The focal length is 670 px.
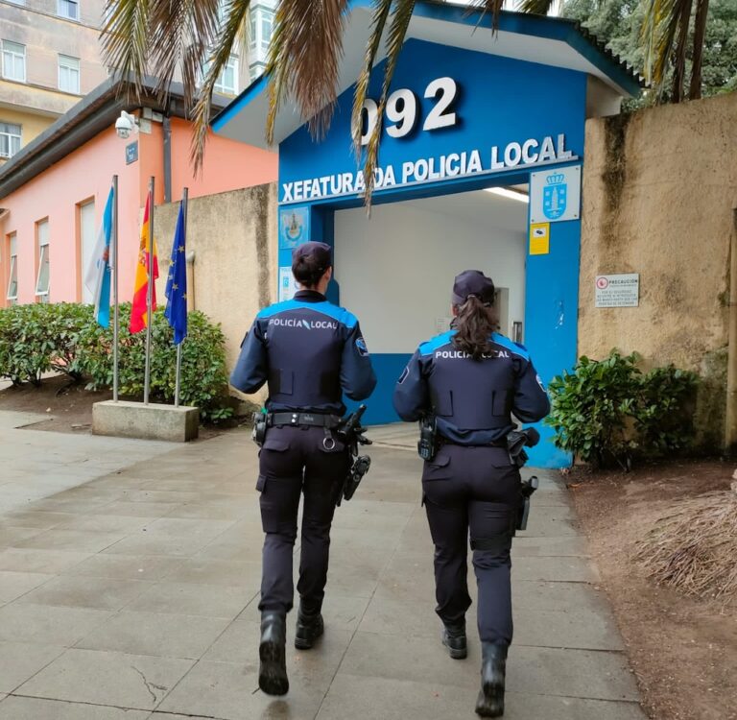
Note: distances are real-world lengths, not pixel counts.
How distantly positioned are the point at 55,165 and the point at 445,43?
1174cm

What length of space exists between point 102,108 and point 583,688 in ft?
42.6

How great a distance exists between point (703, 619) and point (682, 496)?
5.78ft

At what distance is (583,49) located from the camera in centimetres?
619

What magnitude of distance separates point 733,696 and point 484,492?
1275mm

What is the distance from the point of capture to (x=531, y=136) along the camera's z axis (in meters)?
6.84

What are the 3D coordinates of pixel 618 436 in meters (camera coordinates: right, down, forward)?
(2.25, 0.69, 6.03)

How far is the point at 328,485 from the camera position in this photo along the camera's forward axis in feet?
9.86

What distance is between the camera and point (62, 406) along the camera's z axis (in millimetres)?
10555

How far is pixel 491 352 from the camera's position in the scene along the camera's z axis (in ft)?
9.23

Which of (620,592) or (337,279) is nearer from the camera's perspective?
(620,592)

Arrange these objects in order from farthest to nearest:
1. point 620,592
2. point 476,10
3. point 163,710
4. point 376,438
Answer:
point 376,438
point 476,10
point 620,592
point 163,710

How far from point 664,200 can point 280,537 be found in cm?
500

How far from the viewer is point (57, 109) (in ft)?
97.7

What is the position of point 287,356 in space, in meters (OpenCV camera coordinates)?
(-0.36, -0.02, 2.99)

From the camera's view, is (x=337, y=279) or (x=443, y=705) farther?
(x=337, y=279)

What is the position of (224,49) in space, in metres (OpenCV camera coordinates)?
(-1.05, -2.25, 4.84)

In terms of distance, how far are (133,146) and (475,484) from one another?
37.1 feet

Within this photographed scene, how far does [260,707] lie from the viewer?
2621 mm

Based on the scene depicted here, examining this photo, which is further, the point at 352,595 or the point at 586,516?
the point at 586,516

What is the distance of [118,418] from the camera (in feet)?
28.5

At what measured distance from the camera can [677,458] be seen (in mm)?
6004

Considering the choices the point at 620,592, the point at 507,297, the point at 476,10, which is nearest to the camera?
the point at 620,592
